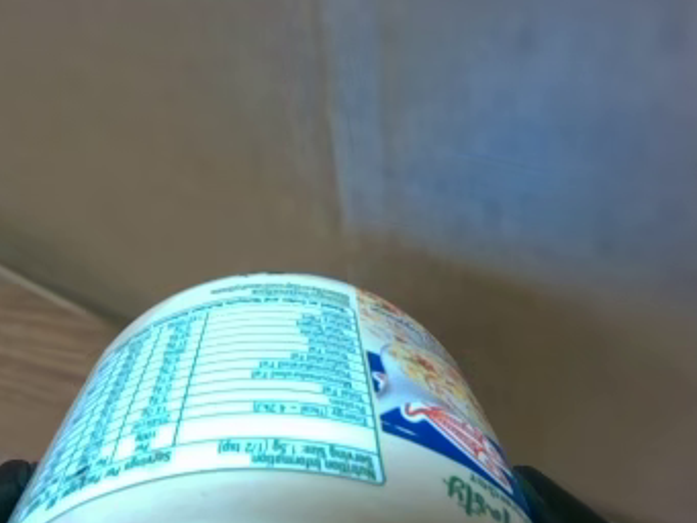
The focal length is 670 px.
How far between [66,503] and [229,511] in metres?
0.020

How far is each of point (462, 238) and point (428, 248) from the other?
14mm

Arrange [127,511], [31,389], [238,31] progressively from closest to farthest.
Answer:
[127,511]
[238,31]
[31,389]

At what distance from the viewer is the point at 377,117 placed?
17.8cm

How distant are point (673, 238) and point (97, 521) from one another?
14.7 cm

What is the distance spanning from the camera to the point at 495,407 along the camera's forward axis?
25.3 cm

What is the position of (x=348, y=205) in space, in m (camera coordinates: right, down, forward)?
(-0.001, -0.018, 0.209)

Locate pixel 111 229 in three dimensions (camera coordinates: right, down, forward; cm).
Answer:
(-10.8, -1.5, 29.3)

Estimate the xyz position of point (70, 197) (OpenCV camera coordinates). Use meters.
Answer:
(-0.127, -0.029, 0.290)

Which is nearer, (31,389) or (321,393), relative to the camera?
(321,393)

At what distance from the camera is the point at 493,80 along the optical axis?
0.155 m

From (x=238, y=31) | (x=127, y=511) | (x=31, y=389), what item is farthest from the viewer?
(x=31, y=389)

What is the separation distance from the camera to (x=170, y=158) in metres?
0.234

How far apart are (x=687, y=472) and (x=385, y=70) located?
16.5cm

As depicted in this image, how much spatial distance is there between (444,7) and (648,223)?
0.071 meters

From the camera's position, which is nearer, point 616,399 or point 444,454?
point 444,454

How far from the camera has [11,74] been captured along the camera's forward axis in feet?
0.802

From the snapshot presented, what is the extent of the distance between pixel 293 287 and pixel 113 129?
169 mm

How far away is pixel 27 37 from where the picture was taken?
22.3cm

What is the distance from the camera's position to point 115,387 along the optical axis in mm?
83

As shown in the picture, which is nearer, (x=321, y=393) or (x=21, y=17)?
(x=321, y=393)

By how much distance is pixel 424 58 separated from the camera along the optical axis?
6.26 inches

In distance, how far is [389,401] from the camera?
77 mm
